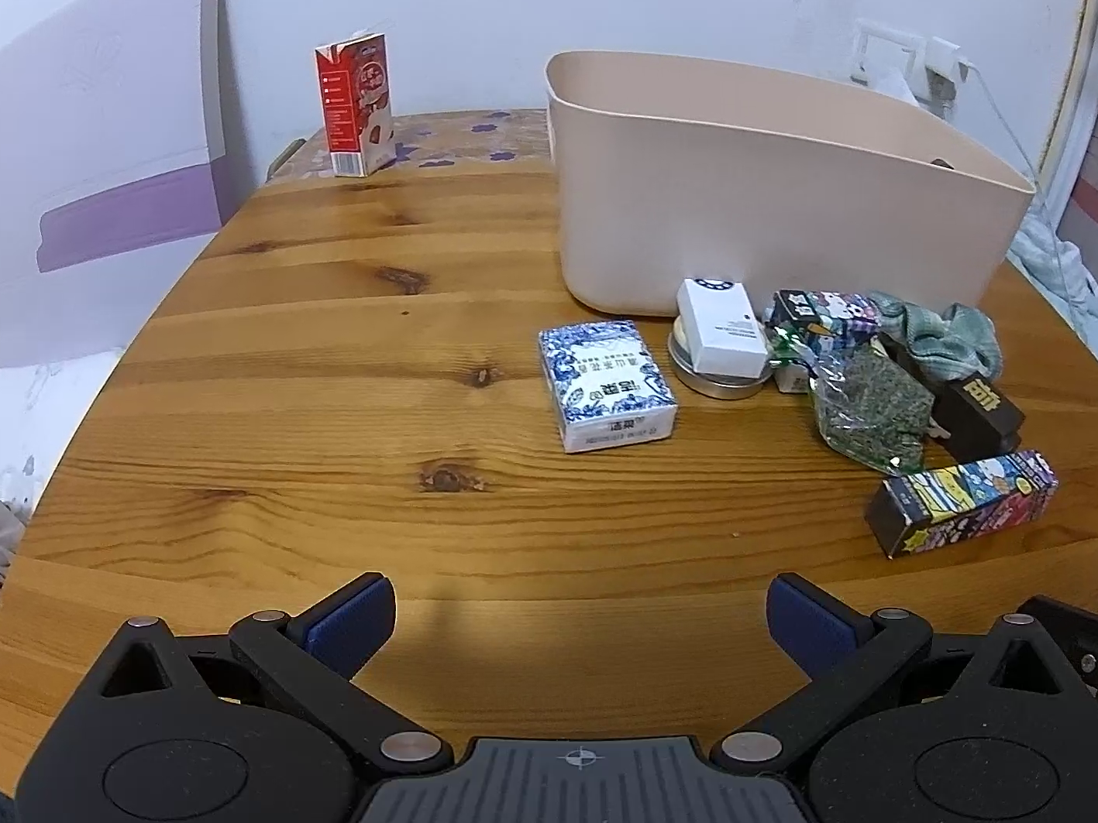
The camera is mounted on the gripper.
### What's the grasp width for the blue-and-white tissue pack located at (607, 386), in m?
0.049 metres

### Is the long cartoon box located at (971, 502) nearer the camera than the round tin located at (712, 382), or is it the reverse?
the long cartoon box

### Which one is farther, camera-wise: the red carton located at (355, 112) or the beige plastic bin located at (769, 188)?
the red carton

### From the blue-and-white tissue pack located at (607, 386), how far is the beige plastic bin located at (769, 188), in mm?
118 millimetres

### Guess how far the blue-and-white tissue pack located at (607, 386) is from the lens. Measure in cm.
24.1 centimetres

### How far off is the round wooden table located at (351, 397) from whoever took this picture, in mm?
265 millimetres

